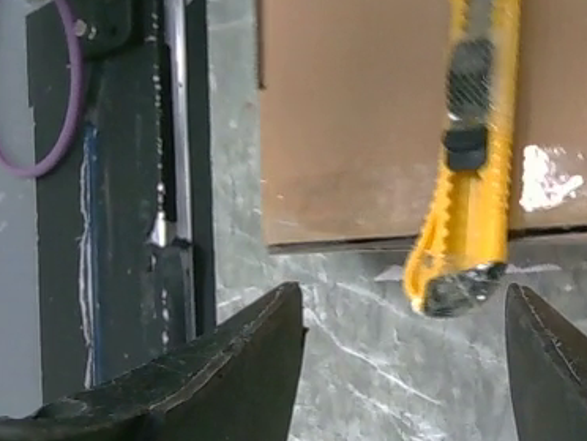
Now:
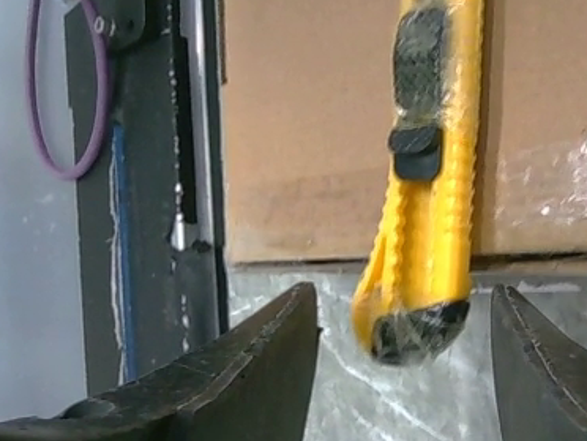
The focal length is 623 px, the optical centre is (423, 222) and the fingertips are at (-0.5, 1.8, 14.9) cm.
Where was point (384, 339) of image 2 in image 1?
[435, 296]
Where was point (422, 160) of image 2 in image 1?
[471, 154]
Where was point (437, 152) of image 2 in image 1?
[484, 148]
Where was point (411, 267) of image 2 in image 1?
[458, 238]
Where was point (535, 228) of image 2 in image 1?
[559, 207]
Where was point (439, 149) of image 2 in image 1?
[485, 146]
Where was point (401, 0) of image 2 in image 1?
[451, 30]
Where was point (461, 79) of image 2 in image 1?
[503, 93]
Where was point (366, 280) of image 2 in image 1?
[419, 250]
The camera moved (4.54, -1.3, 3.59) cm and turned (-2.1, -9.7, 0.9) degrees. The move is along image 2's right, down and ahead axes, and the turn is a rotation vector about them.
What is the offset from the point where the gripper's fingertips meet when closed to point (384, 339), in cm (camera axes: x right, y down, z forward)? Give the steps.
In image 1: (435, 296)
Lens distortion: small
With the camera's turn undone = (435, 296) rotated by (2.1, 9.7, -0.9) degrees = (543, 273)
Disparity in x = 543 - 384 = 159 px
Pixels from centre = 543 - 423 = 120 px
Depth = (focal length * move right - pixels from centre * move ahead) / disparity = (623 * 4.54 - 120 * 3.59) / 159 = (2828.42 - 430.8) / 159 = 2397.62 / 159 = 15.1 cm
Right of the camera = (x - centre x) * depth / focal length = (384 - 423) * 15.1 / 623 = -0.9 cm
Down from the camera = (y - centre y) * depth / focal length = (339 - 222) * 15.1 / 623 = 2.8 cm
Offset = (right, down, depth) - fingertips = (-0.9, 2.8, 15.1) - (-0.5, 1.8, 14.9) = (-0.4, 1.0, 0.2) cm
Between the fingers? yes
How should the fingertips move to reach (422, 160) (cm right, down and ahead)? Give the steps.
In image 1: (471, 154)
Lens distortion: small
With the camera's turn undone = (471, 154) rotated by (2.1, 9.7, -0.9) degrees = (579, 127)
Disparity in x = 579 - 422 = 157 px
Pixels from centre = 579 - 423 = 156 px
Depth = (focal length * move right - pixels from centre * move ahead) / disparity = (623 * 4.54 - 156 * 3.59) / 157 = (2828.42 - 560.04) / 157 = 2268.38 / 157 = 14.4 cm
Right of the camera = (x - centre x) * depth / focal length = (422 - 423) * 14.4 / 623 = 0.0 cm
Down from the camera = (y - centre y) * depth / focal length = (160 - 222) * 14.4 / 623 = -1.4 cm
Offset = (right, down, depth) - fingertips = (0.0, -1.4, 14.4) - (-0.5, 1.8, 14.9) = (0.5, -3.2, -0.5) cm
Between the fingers? no
